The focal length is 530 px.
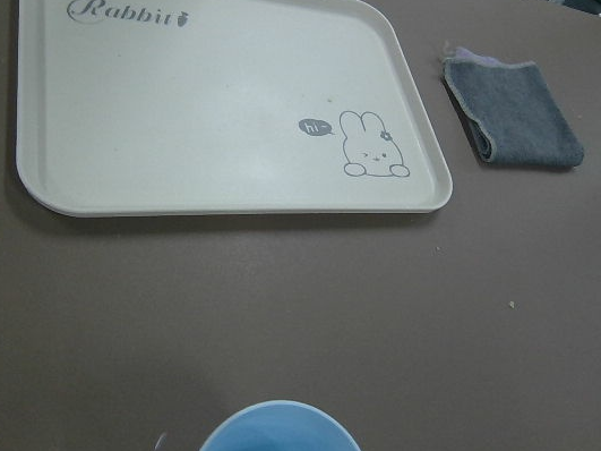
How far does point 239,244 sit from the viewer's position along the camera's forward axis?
0.333m

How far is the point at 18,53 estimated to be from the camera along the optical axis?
0.325m

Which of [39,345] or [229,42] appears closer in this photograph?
[39,345]

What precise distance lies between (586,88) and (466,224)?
30.0 centimetres

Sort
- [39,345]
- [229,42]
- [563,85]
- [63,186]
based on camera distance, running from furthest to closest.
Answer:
[563,85] → [229,42] → [63,186] → [39,345]

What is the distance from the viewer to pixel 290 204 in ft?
1.182

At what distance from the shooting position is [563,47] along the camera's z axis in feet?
2.028

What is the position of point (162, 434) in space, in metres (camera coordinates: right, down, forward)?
(-0.070, 0.105, 0.265)

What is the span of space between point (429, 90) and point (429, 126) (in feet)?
0.191

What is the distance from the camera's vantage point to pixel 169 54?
1.256ft

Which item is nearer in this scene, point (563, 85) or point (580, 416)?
point (580, 416)

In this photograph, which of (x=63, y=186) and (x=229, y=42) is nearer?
(x=63, y=186)

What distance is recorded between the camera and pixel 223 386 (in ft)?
0.942

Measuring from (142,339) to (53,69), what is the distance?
0.615 feet

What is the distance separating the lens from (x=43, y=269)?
0.280 meters

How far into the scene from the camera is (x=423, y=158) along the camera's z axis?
1.426 feet

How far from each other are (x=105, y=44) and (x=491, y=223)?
1.061 feet

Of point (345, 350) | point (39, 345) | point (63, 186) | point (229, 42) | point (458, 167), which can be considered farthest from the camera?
point (458, 167)

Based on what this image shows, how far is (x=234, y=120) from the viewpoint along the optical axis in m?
0.377

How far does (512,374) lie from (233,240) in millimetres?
213

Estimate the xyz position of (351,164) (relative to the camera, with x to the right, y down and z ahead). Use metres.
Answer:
(0.039, -0.046, 0.400)

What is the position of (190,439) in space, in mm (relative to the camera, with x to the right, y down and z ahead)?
(-56, 109, 269)

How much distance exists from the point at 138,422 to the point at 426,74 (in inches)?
15.21
